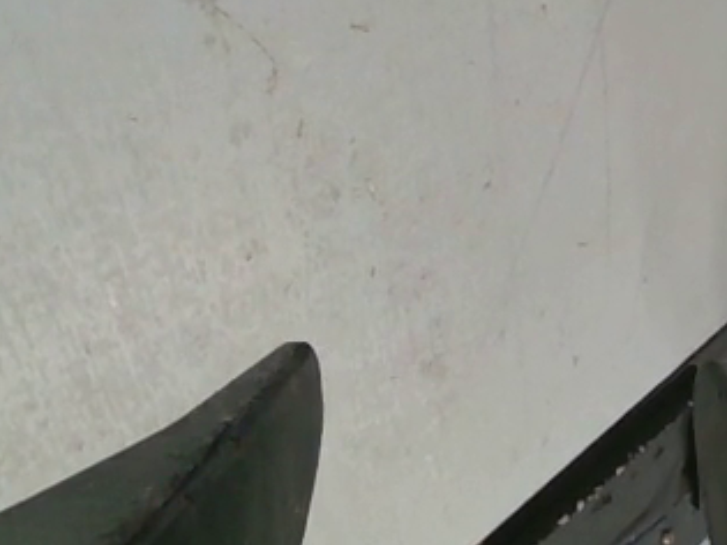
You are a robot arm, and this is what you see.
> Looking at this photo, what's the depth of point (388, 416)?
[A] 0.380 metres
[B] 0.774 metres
A
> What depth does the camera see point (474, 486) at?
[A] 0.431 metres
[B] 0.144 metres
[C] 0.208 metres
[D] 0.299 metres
A
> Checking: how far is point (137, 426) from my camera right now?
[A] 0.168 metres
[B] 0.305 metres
B
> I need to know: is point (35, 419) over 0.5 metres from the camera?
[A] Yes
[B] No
B
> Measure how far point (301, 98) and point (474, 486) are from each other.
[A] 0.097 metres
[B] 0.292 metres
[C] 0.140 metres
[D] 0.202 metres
D
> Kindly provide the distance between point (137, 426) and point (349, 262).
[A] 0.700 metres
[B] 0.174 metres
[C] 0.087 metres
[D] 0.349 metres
C
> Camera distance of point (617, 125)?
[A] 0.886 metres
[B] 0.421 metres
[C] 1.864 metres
B
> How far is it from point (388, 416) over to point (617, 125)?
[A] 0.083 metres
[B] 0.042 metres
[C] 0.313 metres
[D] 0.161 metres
D
